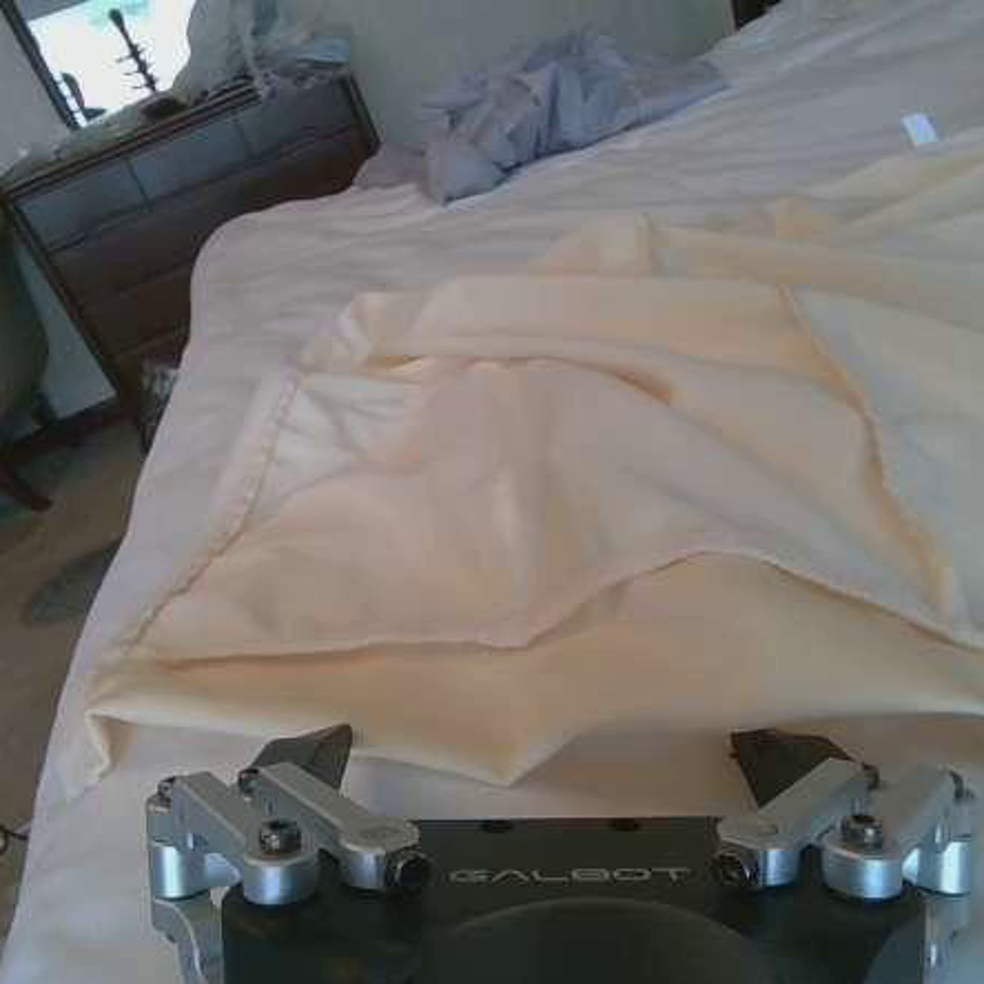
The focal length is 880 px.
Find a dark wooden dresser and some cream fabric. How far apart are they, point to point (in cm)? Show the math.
Dark wooden dresser: at (116, 220), depth ≈ 270.9 cm
Cream fabric: at (907, 388), depth ≈ 24.6 cm
Offset across the image ≈ 161.8 cm
Depth offset = 270.9 - 24.6 = 246.3 cm
Straight-line distance = √(offset across the image² + depth offset²) = √(161.8² + 246.3²) = 294.7 cm
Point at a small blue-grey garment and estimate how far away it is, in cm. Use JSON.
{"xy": [564, 94], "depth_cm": 101.8}
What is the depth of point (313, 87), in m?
2.693
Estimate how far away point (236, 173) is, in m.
2.748
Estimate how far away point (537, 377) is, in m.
0.325
